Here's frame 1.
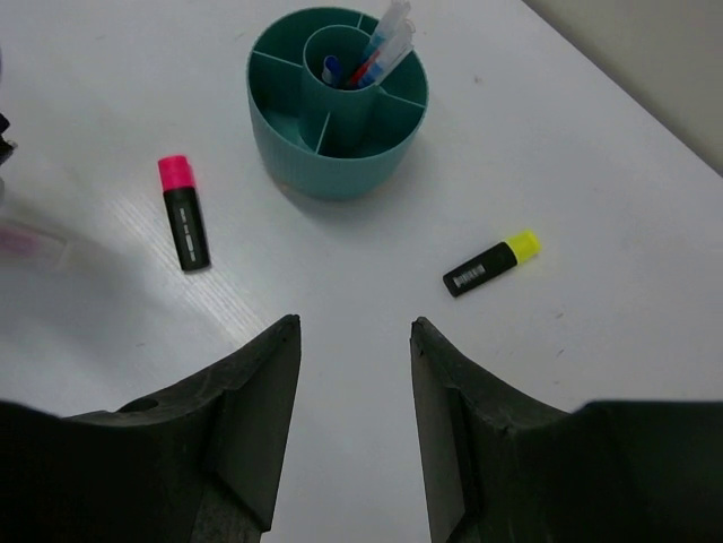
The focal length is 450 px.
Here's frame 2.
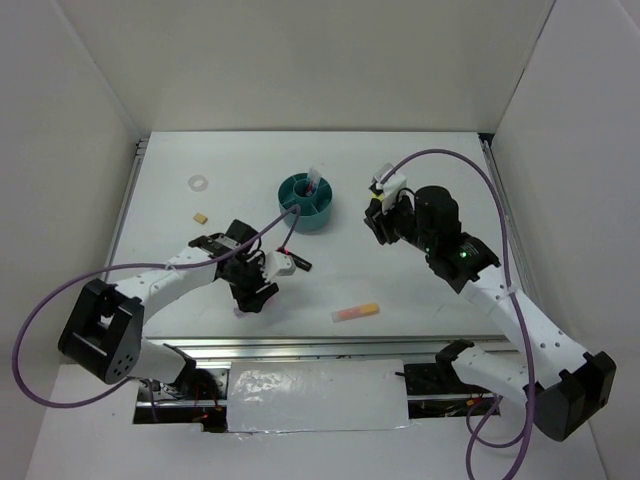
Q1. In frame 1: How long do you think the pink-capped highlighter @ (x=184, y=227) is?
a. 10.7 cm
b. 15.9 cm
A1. a

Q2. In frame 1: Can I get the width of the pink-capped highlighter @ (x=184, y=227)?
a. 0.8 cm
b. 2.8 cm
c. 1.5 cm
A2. b

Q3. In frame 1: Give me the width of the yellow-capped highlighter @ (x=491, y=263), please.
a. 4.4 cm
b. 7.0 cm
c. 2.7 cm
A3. c

